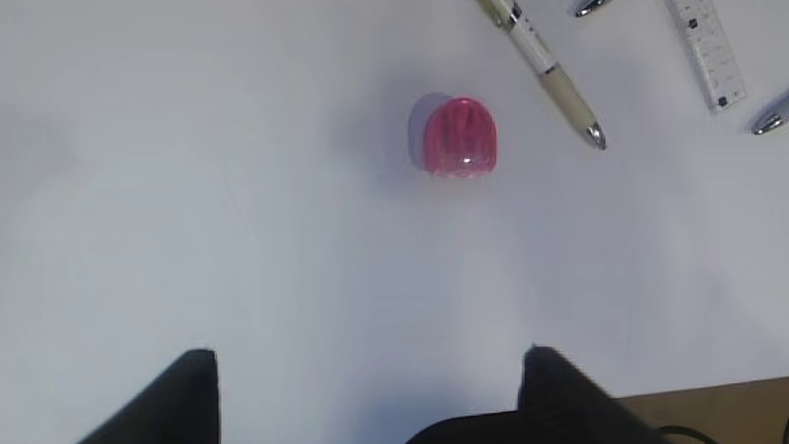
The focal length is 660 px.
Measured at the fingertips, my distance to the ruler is 364 mm.
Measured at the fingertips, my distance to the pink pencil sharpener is 244 mm.
